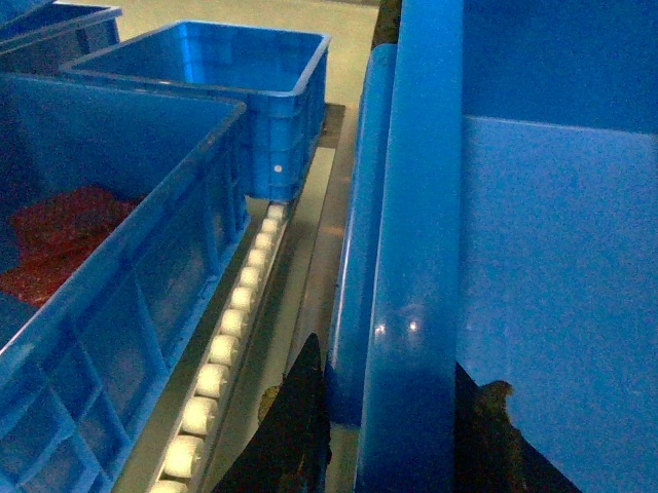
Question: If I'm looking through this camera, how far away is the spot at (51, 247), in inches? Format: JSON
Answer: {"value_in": 19}

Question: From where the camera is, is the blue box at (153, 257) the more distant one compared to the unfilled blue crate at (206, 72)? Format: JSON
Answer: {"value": false}

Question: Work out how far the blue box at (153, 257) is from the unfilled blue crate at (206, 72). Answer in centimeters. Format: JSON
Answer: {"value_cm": 72}

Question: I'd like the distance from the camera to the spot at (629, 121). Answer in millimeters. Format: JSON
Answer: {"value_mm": 284}

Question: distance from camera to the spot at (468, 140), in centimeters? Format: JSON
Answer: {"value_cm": 29}

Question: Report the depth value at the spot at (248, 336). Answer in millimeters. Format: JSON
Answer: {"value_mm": 437}

